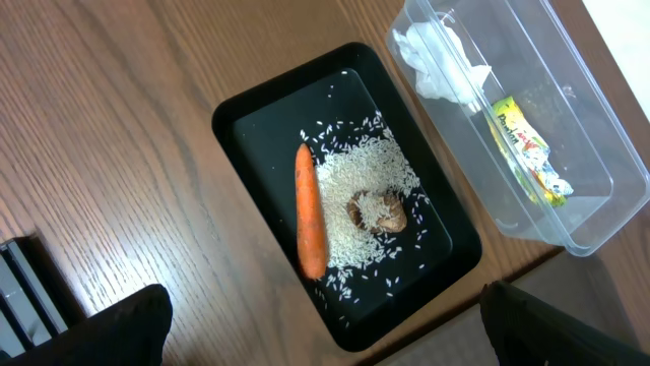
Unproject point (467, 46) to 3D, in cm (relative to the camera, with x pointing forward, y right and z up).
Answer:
(41.7, 17.8, 17.5)

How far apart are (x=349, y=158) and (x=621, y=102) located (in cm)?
42.7

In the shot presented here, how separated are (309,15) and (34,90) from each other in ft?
0.93

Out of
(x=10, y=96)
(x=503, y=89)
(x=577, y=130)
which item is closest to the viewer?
(x=10, y=96)

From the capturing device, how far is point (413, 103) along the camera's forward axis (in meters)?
0.40

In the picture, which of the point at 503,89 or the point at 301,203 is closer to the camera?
the point at 301,203

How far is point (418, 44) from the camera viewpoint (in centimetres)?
35.7

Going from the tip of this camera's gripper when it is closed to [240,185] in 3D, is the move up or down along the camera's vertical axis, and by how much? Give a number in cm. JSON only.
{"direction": "up", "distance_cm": 3.2}

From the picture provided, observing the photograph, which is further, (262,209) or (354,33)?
(354,33)

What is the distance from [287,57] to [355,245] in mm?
220

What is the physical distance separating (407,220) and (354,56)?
0.19 metres

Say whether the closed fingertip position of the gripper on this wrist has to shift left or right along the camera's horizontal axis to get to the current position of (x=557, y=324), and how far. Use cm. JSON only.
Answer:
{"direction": "right", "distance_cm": 4.9}

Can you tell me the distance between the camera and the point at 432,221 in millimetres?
383

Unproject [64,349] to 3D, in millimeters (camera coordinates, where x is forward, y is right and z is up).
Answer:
(59, -48, -30)

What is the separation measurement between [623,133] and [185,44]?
472mm

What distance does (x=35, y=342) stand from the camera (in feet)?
0.90

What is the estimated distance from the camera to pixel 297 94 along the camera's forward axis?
0.36 meters

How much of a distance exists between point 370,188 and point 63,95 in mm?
318

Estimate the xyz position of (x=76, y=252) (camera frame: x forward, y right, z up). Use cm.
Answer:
(30.2, -23.3, -6.4)

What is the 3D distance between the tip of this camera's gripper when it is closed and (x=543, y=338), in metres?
0.05

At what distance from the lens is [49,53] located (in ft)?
1.03

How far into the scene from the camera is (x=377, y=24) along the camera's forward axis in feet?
1.30

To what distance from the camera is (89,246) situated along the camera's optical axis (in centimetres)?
30.5

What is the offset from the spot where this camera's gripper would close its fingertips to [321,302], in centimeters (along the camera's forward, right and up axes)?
(24.9, -0.6, -9.0)

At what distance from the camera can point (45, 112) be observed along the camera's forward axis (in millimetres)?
308

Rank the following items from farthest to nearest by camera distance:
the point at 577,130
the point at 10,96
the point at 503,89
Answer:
the point at 503,89 → the point at 577,130 → the point at 10,96

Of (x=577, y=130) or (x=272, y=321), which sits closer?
(x=272, y=321)
